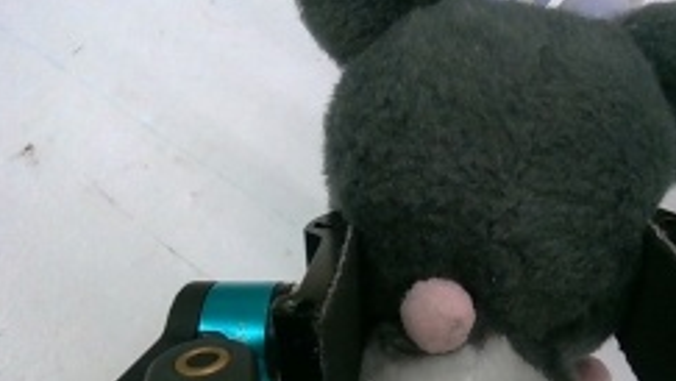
In this image, the depth of point column 427, row 120 is roughly 7.9 cm.
The distance from the camera to point column 599, row 134 is 7.5 cm.
The plush toy at column 496, row 176 lies at roughly 7.6 cm from the camera.
Checking point column 271, row 187 against point column 354, row 159, the one with less depth is point column 354, row 159.
In this image, the depth of point column 68, row 193 is roughly 28.1 cm.
Measured from the camera, point column 415, row 95 is 8.0 cm away.
Point column 54, row 129 appears at a camera distance of 30.0 cm.
